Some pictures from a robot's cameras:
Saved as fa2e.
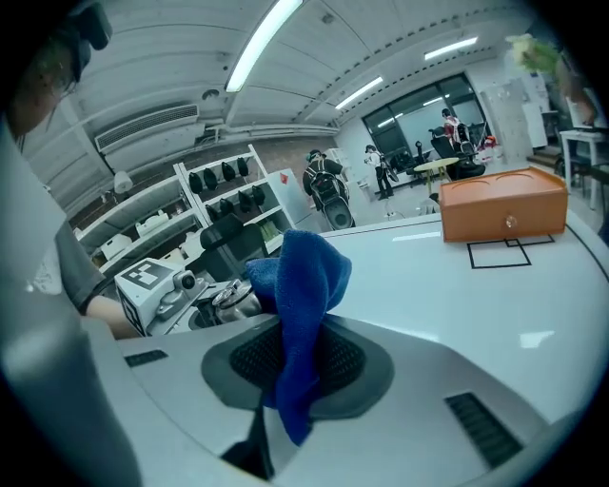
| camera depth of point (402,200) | 2.92 m |
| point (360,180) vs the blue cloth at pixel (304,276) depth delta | 3.81 m |
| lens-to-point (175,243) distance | 1.56 m |
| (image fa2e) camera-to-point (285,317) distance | 0.08 m |
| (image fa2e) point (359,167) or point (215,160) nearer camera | point (215,160) |
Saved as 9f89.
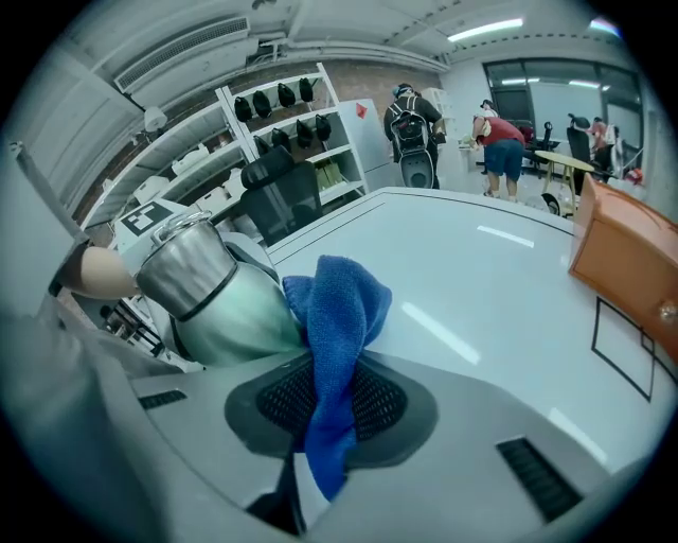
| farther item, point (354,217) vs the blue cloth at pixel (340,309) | point (354,217) |
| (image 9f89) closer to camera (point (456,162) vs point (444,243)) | point (444,243) |
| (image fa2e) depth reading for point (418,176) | 3.18 m |
